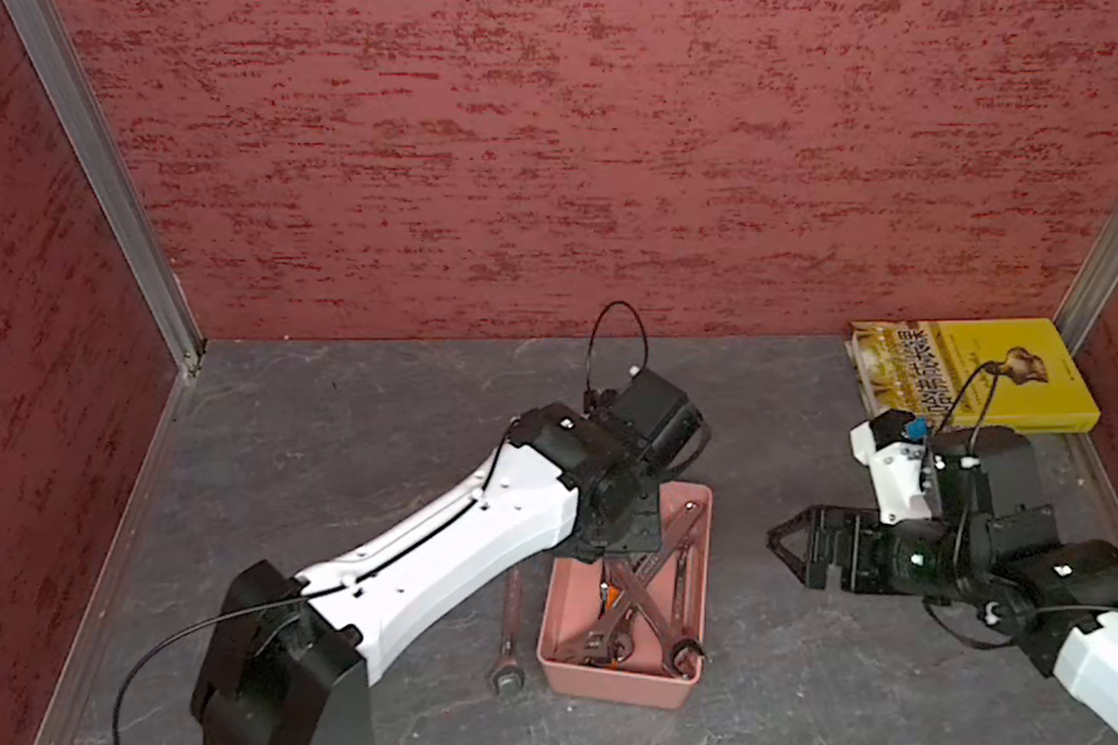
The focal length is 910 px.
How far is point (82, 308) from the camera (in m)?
1.030
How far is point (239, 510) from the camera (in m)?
1.065
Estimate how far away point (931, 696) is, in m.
0.929
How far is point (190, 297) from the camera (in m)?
1.209
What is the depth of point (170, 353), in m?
1.237
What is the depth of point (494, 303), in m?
1.214
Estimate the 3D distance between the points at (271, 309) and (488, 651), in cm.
57.8
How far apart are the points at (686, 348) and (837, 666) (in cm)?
47.9
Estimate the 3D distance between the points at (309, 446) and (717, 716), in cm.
58.7
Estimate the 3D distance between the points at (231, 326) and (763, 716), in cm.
86.1
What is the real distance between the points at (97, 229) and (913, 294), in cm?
101.2
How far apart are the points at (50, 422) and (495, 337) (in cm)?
54.6
